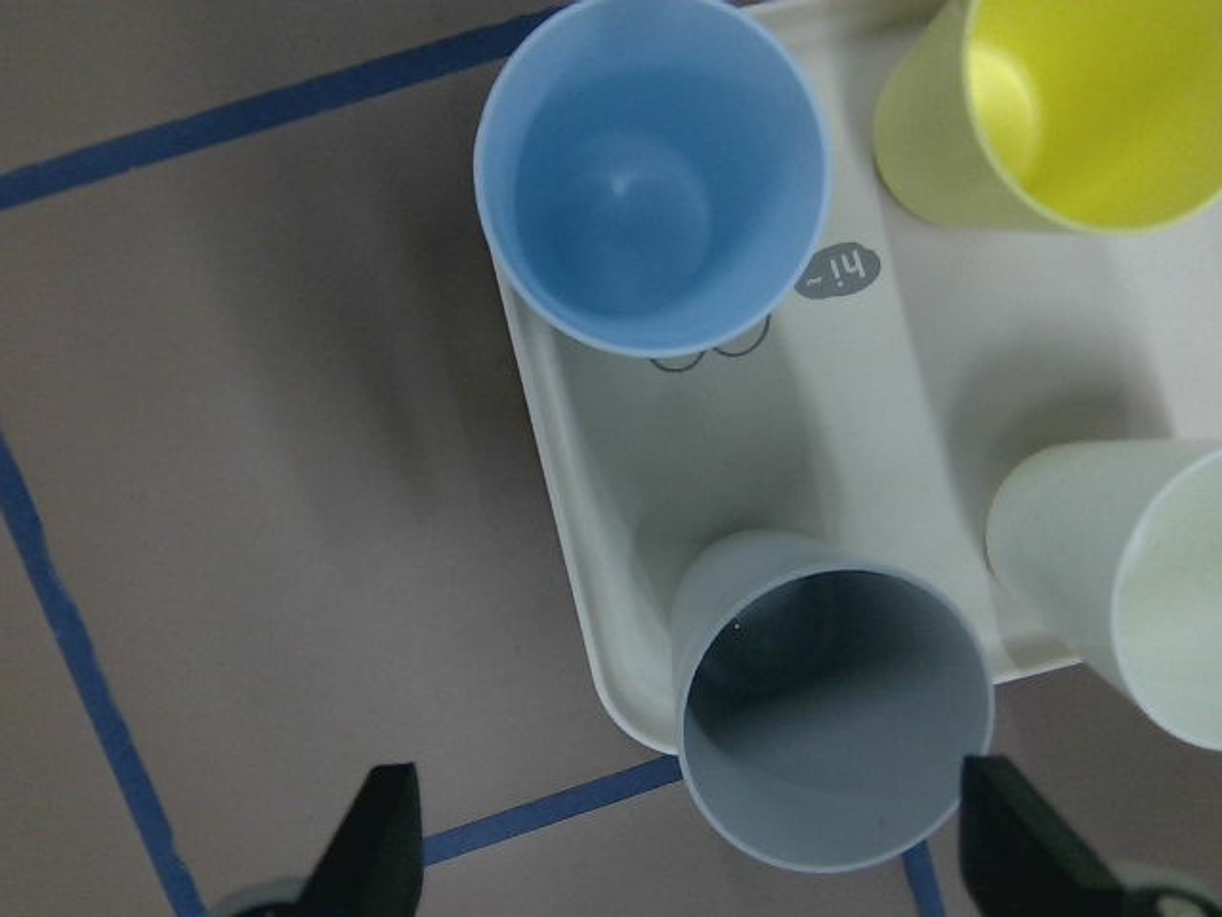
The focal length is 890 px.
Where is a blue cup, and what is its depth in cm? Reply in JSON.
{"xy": [652, 148], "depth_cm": 25.6}
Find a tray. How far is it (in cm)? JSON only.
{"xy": [930, 354], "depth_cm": 28.5}
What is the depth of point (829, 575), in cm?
28.5
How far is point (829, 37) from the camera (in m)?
0.264
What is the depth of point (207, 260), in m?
0.262
